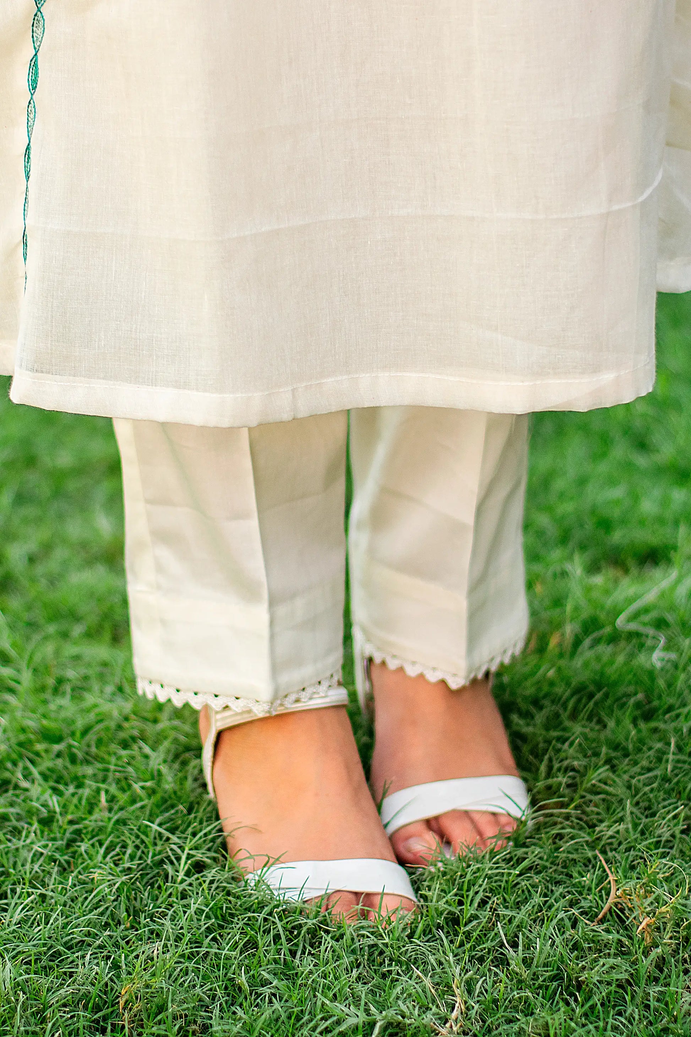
<question>will need to grip the trouser leg at <235, 558>, how wide is it</question>
<answer>16.4 cm</answer>
<question>Tell me how long the kurta hem at <331, 398> is, end to end.</question>
<answer>42.8 cm</answer>
<question>What's your best estimate of how long the trouser hem at <251, 706> is?</question>
<answer>16.2 cm</answer>
<question>Measure the straight-line distance from the kurta hem at <331, 398> to the trouser hem at <251, 706>.</question>
<answer>26.4 cm</answer>
